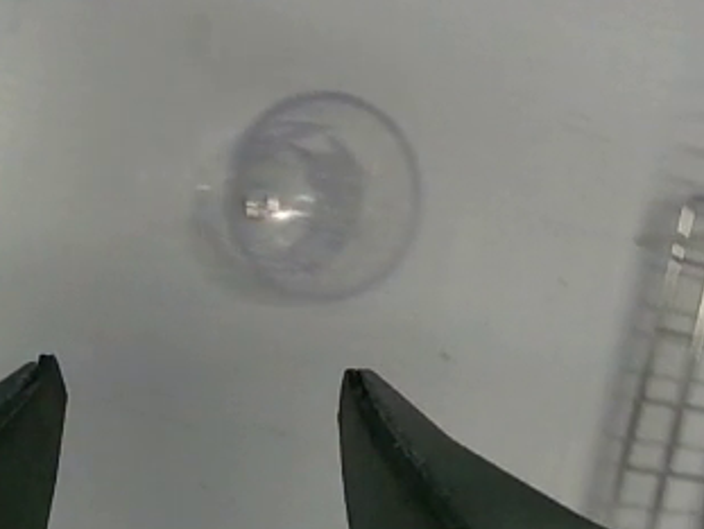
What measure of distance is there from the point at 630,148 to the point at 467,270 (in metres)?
0.10

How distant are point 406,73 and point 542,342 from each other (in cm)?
13.0

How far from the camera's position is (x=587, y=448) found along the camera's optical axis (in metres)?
0.41

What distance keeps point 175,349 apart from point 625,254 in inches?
8.13

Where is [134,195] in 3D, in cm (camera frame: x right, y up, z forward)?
(-7.9, 2.5, 31.6)

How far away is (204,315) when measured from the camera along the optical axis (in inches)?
13.00

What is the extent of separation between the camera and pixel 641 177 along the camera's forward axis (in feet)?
1.34

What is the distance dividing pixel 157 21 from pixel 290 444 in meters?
0.17

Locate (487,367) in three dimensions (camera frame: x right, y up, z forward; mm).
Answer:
(56, -44, 384)

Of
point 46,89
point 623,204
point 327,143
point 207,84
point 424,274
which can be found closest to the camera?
point 46,89

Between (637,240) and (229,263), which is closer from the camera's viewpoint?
(229,263)

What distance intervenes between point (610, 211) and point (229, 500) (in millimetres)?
206

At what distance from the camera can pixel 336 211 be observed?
0.35 metres

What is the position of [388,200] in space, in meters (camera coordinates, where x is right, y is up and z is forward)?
(0.014, 0.026, 0.359)

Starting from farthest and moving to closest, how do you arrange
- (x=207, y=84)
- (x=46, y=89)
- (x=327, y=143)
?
1. (x=327, y=143)
2. (x=207, y=84)
3. (x=46, y=89)

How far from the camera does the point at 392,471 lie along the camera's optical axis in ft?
0.35

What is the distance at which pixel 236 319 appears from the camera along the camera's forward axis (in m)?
0.34

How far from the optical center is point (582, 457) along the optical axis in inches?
16.08

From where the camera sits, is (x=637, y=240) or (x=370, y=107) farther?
(x=637, y=240)

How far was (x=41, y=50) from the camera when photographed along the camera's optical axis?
29.9 cm

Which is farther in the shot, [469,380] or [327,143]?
[469,380]

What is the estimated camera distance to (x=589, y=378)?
406 mm

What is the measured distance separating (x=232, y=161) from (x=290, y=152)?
0.078 feet
